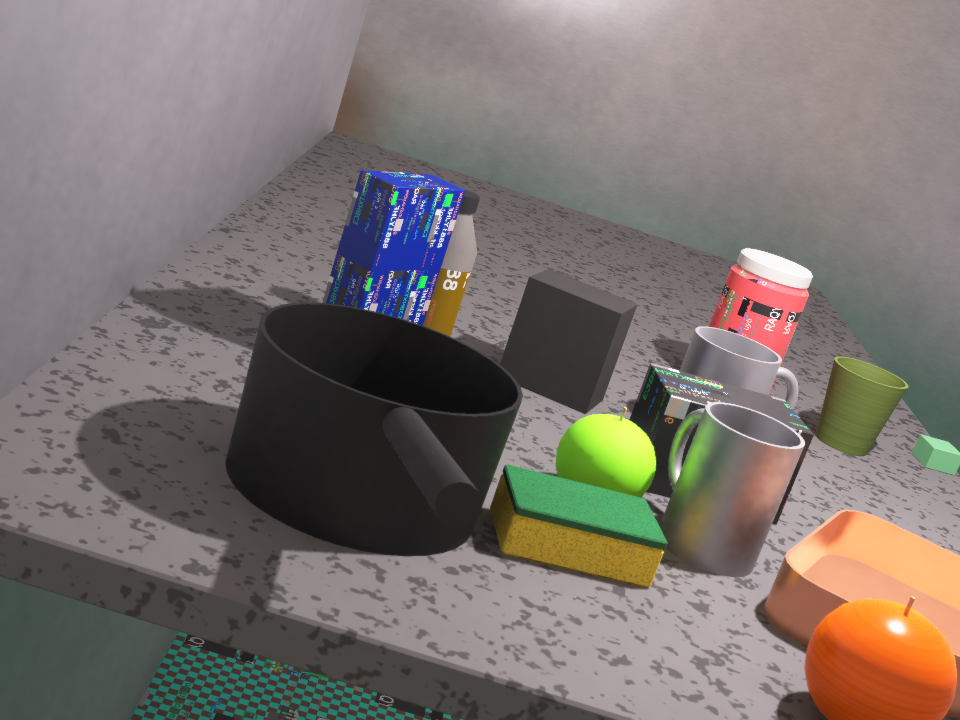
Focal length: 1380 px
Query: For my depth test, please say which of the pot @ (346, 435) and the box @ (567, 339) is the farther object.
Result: The box
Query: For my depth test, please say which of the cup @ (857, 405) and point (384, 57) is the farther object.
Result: Point (384, 57)
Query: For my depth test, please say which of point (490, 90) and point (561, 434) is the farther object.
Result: Point (490, 90)
